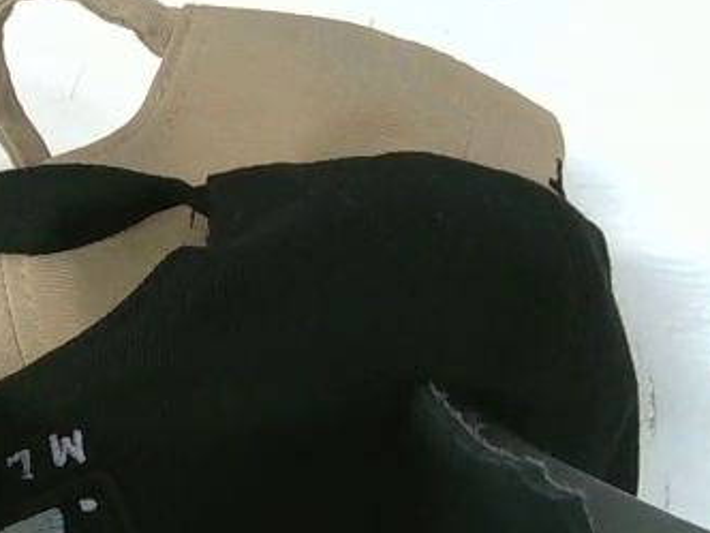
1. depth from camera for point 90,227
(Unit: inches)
5.7in.
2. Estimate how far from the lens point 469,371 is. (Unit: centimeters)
14.7cm.
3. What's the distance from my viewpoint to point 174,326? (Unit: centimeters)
13.1cm.
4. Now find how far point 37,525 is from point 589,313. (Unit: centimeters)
10.3cm.
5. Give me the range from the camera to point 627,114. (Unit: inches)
13.7in.
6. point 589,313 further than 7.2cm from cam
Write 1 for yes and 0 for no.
1
